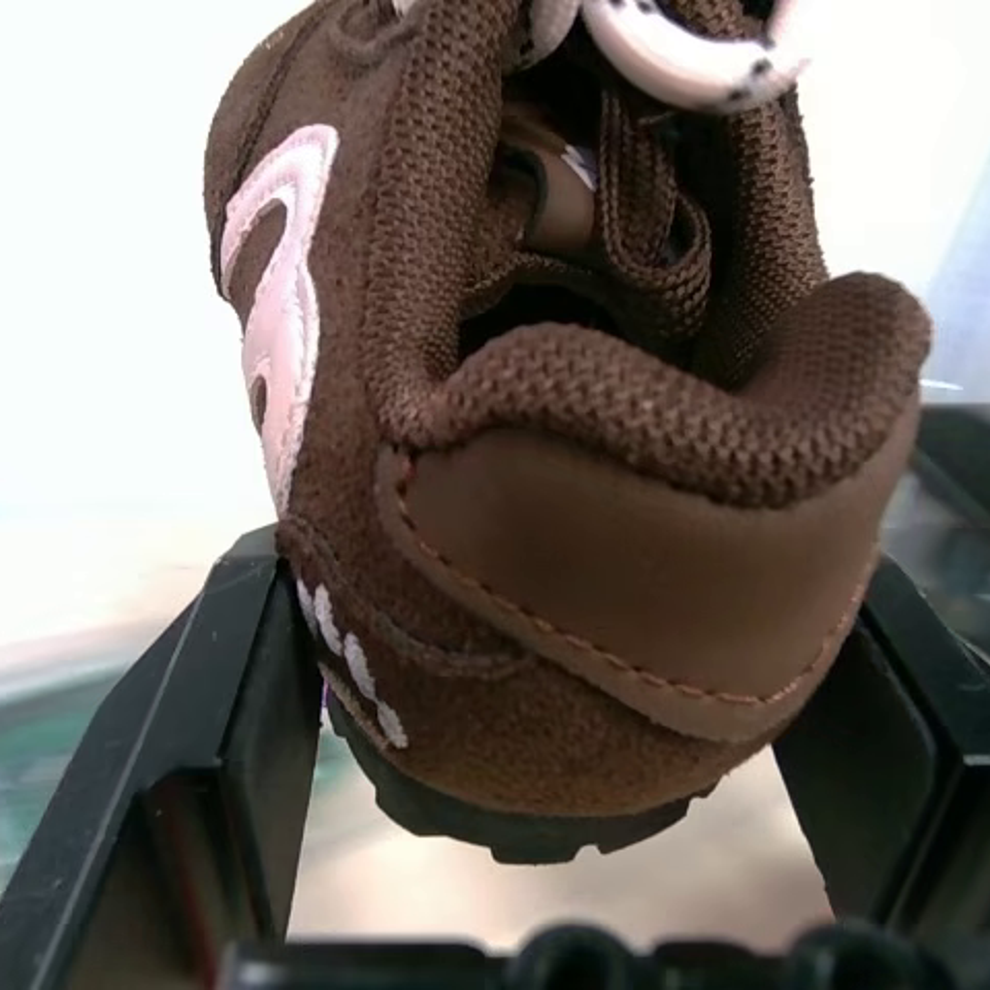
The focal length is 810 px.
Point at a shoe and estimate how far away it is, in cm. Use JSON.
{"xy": [584, 427], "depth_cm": 5.3}
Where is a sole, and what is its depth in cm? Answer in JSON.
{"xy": [520, 840], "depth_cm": 7.9}
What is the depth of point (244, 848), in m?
0.067
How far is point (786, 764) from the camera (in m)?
0.085
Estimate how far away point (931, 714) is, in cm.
6.5
